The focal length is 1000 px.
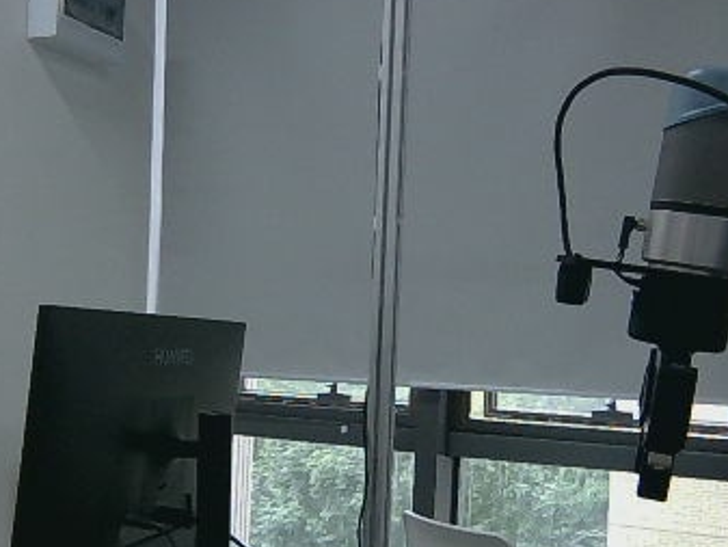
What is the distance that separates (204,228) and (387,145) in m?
1.613

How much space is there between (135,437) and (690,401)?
24.82 inches

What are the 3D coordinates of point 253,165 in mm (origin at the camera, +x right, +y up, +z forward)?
(-312, 305, 2855)

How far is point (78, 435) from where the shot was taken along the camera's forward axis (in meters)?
0.991

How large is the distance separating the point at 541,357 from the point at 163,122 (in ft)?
4.266

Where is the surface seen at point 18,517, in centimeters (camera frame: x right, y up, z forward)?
(-32.0, -22.6, 90.7)

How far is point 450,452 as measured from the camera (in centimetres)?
281.0

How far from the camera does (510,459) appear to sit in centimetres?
276.0

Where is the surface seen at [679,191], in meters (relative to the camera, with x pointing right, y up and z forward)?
(0.233, 0.060, 0.756)

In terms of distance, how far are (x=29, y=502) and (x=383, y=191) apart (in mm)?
652

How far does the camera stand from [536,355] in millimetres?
2539

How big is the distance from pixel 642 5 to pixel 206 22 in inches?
47.75

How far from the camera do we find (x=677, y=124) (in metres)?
0.762

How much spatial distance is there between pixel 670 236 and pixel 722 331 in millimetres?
80

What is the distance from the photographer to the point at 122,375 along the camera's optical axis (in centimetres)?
106.6

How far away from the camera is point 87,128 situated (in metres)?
2.661

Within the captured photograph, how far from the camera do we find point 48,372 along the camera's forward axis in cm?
93.5

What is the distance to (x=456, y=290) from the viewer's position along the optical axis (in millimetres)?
2619
